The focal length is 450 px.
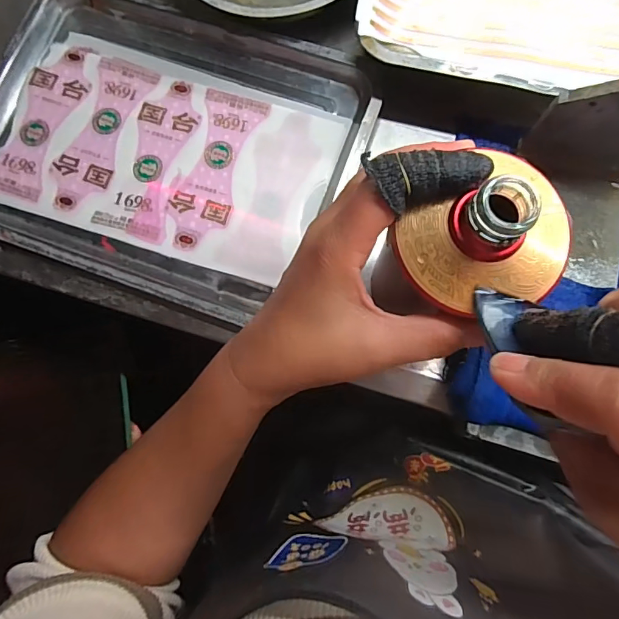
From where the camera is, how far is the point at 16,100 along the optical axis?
41.1 cm

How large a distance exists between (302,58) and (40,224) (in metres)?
0.28

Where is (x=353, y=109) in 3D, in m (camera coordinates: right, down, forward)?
(0.040, -0.184, 0.384)

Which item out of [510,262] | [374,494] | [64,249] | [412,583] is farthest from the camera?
[64,249]

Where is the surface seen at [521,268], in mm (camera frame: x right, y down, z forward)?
(94, -20, 192)

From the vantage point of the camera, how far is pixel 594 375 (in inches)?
5.32

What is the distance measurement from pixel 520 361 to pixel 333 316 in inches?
3.23

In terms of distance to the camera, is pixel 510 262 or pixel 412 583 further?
pixel 412 583

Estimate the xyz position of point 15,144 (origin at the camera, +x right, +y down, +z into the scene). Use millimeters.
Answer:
(-269, -155, 408)

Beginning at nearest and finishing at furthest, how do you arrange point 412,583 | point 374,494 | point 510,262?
point 510,262 → point 412,583 → point 374,494

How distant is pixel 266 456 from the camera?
425 millimetres

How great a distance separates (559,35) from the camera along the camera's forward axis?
32.7 centimetres

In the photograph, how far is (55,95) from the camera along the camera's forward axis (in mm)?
409

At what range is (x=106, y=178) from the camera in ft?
1.31

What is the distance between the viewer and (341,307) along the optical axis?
0.681 feet

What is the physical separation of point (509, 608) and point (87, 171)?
1.431 feet

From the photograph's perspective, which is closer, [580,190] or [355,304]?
[355,304]

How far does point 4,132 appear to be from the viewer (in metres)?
0.41

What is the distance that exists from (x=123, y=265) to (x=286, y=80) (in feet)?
0.72

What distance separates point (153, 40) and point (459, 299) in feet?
1.28

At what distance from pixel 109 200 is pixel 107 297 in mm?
87

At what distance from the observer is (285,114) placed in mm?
386

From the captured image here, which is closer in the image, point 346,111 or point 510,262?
point 510,262
